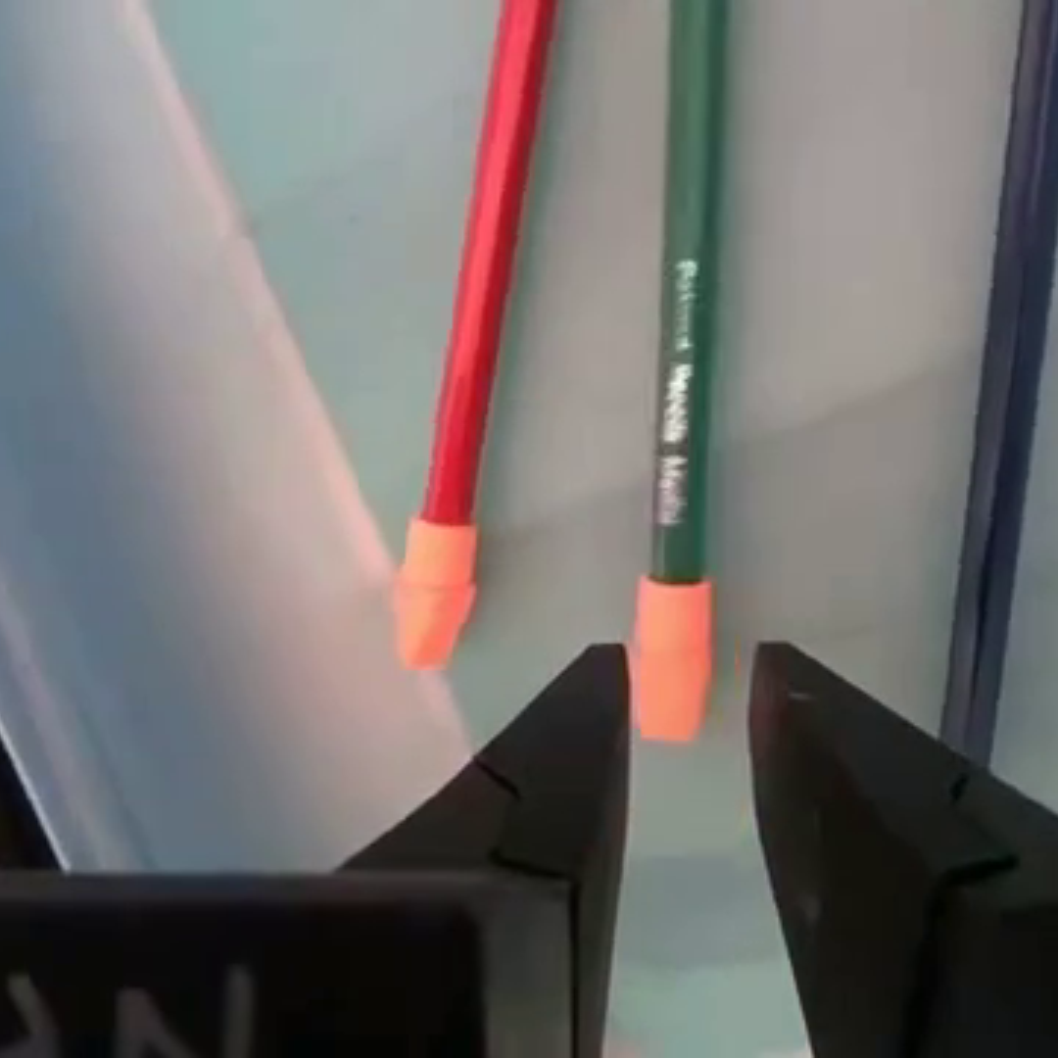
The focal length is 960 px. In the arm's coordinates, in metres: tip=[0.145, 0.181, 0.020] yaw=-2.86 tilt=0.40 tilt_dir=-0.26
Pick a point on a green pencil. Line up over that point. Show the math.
Green pencil: pixel (674, 589)
Where the gripper would land: (744, 642)
Offset right in the picture ≈ -0.009 m
Offset up in the picture ≈ 0.009 m
Picture right, in the arm's axes = (cos(yaw), sin(yaw)) = (cos(-2.86), sin(-2.86)) = (-0.961, -0.278)
Picture up, in the arm's axes = (-sin(yaw), cos(yaw)) = (0.278, -0.961)
Move = offset right * picture right + offset up * picture up = -0.009 * (-0.961, -0.278) + 0.009 * (0.278, -0.961) = (0.011, -0.006) m
Target = tip + move = (0.145, 0.181) + (0.011, -0.006) = (0.156, 0.175) m
Distance to move = sqrt(0.011^2 + (-0.006)^2) = 0.013 m
Lined up already (within 0.02 m)? 0.013 < 0.02, so yes
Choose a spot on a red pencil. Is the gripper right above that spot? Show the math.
Red pencil: pixel (433, 598)
Where the gripper would land: (744, 642)
Offset right in the picture ≈ -0.046 m
Offset up in the picture ≈ 0.005 m
Picture right, in the arm's axes = (cos(yaw), sin(yaw)) = (cos(-2.86), sin(-2.86)) = (-0.961, -0.278)
Picture up, in the arm's axes = (-sin(yaw), cos(yaw)) = (0.278, -0.961)
Move = offset right * picture right + offset up * picture up = -0.046 * (-0.961, -0.278) + 0.005 * (0.278, -0.961) = (0.046, 0.008) m
Target = tip + move = (0.145, 0.181) + (0.046, 0.008) = (0.191, 0.189) m
Distance to move = sqrt(0.046^2 + 0.008^2) = 0.047 m
Lined up (within 0.02 m)? 0.047 >= 0.02, so no
